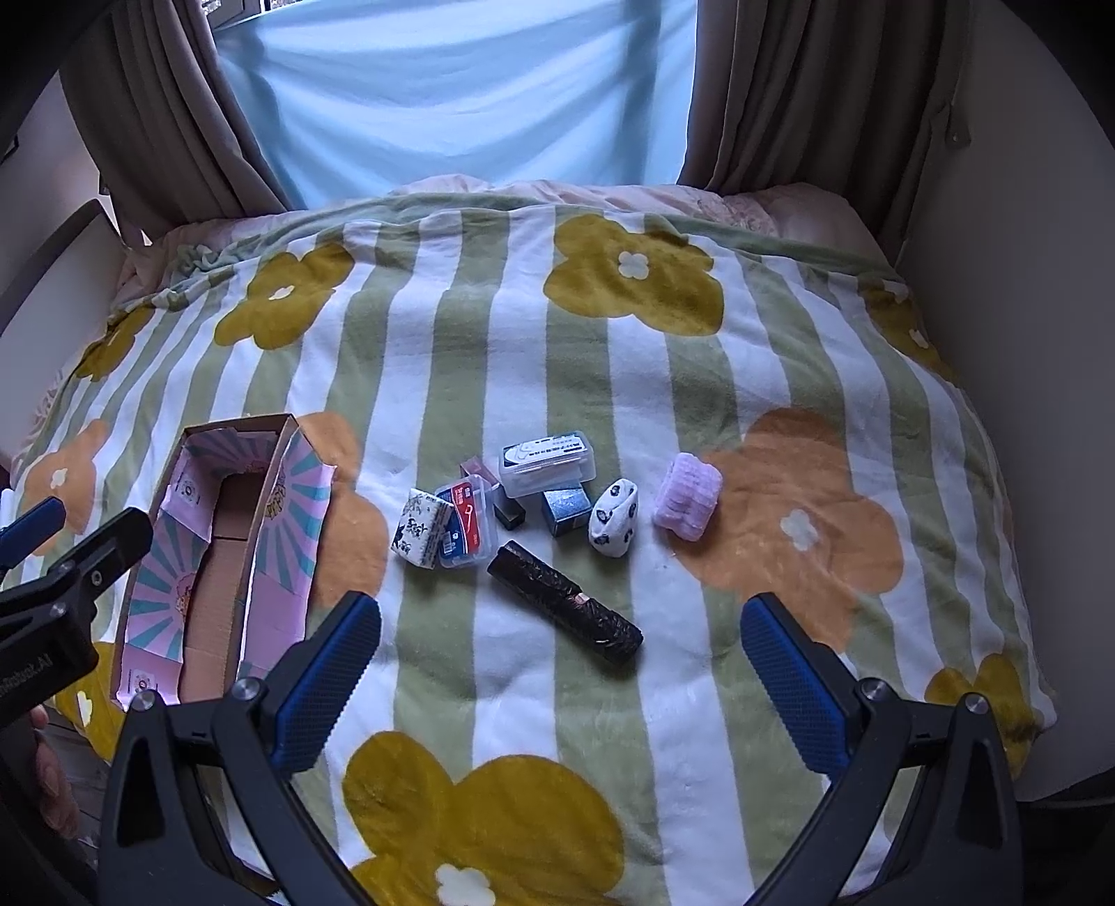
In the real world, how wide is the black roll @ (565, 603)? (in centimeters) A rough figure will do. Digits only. 4
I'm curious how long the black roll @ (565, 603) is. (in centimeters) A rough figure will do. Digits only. 15
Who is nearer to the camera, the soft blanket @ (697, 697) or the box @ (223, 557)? soft blanket
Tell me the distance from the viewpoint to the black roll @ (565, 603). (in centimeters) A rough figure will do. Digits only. 35
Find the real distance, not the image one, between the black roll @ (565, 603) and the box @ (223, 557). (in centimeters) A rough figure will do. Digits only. 39
